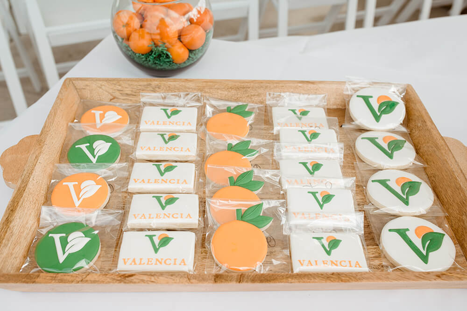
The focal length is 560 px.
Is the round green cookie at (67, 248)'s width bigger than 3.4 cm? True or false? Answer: true
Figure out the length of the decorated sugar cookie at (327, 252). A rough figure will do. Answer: approximately 8 cm
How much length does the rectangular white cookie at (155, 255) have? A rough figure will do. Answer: approximately 8 cm
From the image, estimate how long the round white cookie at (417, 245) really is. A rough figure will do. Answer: approximately 9 cm
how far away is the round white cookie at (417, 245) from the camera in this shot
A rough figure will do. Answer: approximately 65 cm
